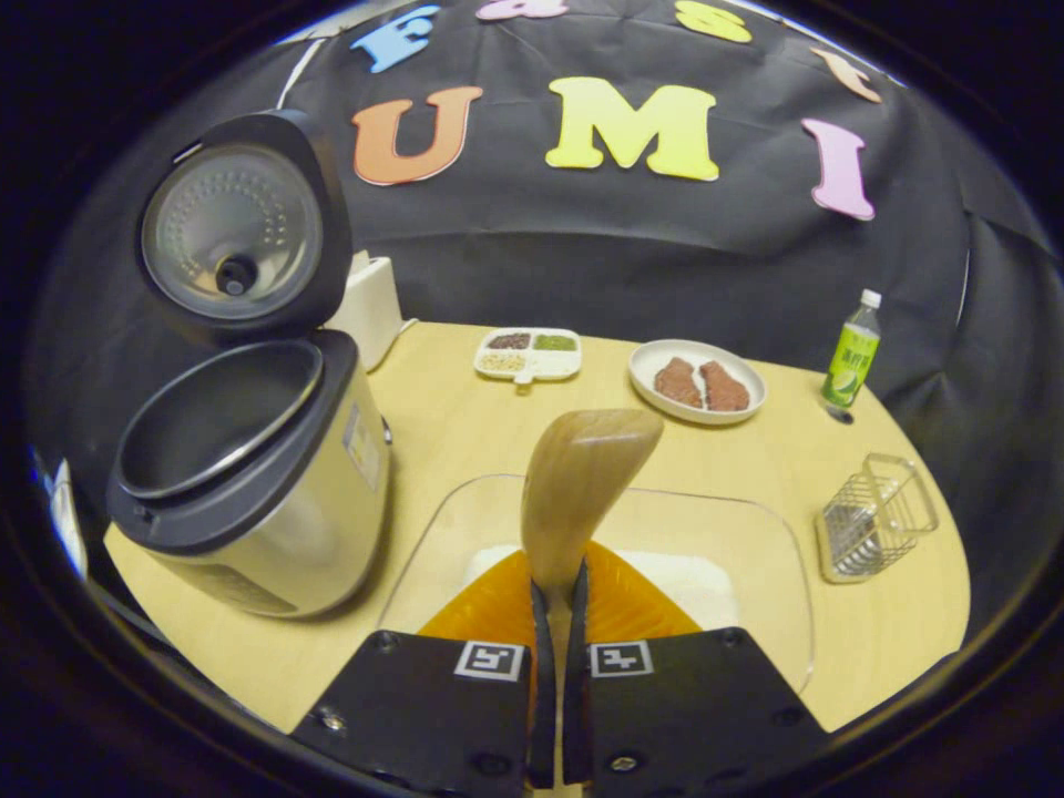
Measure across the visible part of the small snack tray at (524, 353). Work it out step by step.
Real size: about 16.6 cm
Opposite edges: (474, 355), (581, 355)
Size in the image = 581 - 474 = 107 px
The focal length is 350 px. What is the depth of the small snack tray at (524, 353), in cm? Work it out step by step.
Distance from the camera = focal length * real size / size in the image = 350 * 16.6 / 107 = 54.3 cm
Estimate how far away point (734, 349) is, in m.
0.691
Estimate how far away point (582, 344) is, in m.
0.599
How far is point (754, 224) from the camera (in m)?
0.527
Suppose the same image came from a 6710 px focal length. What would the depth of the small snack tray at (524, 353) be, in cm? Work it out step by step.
Distance from the camera = focal length * real size / size in the image = 6710 * 16.6 / 107 = 1041.0 cm
